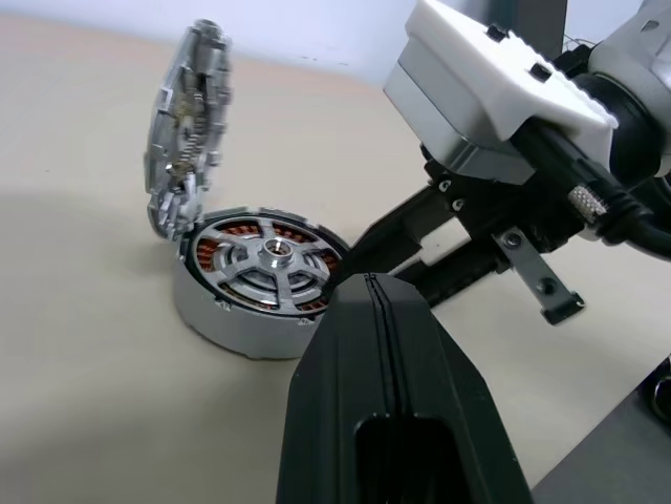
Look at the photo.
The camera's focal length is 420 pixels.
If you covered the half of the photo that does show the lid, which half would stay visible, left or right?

Right.

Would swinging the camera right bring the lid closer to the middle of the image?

No.

